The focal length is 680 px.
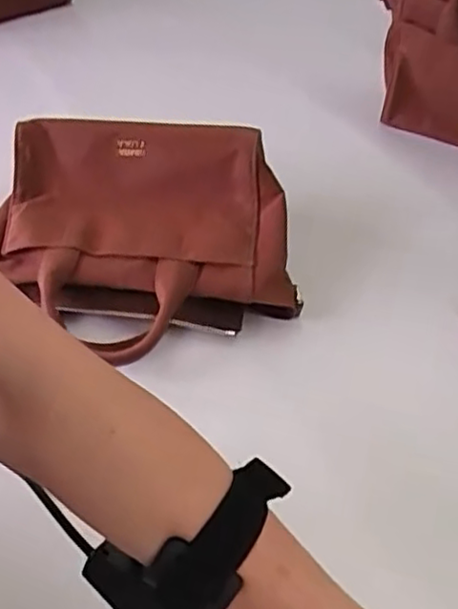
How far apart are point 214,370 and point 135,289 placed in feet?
0.32

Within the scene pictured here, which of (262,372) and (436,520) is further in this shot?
(262,372)

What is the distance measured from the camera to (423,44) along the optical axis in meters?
0.81

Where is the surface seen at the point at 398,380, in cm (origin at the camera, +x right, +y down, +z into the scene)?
(14.1, 6.3, 58.2)

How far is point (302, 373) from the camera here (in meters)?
0.58

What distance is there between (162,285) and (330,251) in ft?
0.73

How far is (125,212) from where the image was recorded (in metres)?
0.61

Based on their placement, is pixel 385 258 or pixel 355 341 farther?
pixel 385 258

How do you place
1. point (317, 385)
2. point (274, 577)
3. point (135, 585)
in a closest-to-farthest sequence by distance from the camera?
point (274, 577) < point (135, 585) < point (317, 385)

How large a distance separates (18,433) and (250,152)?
40.9cm

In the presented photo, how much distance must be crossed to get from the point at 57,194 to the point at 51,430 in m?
0.41

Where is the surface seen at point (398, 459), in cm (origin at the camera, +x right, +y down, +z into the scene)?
(12.6, 11.6, 52.4)

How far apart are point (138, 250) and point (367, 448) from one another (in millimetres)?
257

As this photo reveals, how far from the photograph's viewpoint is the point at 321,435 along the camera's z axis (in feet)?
1.78

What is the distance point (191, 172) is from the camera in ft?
2.04

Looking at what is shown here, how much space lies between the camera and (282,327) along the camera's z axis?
0.62 metres

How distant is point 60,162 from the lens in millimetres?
633

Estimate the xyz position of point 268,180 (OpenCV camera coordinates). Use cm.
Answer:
(3.6, -11.3, 62.2)

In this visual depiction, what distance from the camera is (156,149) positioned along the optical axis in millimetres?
639

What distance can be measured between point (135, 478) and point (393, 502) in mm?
284

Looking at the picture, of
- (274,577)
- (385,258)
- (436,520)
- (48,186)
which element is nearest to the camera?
(274,577)

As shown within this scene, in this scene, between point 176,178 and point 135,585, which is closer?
point 135,585

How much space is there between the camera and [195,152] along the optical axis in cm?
63.4
